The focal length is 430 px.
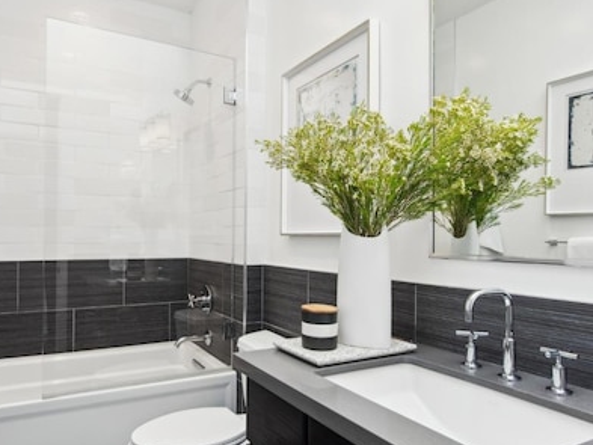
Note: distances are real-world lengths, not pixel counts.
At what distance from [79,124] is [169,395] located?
63.8 inches

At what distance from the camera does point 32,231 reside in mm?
2506

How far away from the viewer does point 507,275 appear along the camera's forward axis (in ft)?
3.96

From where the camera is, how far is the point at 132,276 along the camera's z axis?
2.52 metres

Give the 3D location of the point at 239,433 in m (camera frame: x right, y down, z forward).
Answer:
(-0.23, 0.85, 1.66)

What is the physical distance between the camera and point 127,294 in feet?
8.22

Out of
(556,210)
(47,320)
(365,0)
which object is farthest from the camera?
(47,320)

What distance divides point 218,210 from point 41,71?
4.66ft

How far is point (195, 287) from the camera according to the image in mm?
2604

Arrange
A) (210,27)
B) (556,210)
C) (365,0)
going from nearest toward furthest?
1. (556,210)
2. (365,0)
3. (210,27)

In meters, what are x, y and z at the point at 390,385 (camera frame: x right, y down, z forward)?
(0.25, 0.45, 1.19)

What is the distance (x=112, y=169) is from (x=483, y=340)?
7.17 feet

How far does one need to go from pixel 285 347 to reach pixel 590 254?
79 cm

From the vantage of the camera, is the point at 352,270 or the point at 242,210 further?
the point at 242,210

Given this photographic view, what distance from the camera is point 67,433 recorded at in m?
1.84

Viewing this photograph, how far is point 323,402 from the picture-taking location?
0.88 meters

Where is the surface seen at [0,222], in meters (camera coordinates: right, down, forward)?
(-1.79, 0.00, 2.43)

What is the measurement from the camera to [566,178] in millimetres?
1121

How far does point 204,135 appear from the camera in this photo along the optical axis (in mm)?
2641

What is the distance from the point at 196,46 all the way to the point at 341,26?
1533mm

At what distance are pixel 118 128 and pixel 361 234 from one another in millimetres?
1848

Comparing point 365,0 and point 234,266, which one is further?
point 234,266

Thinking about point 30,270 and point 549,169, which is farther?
point 30,270
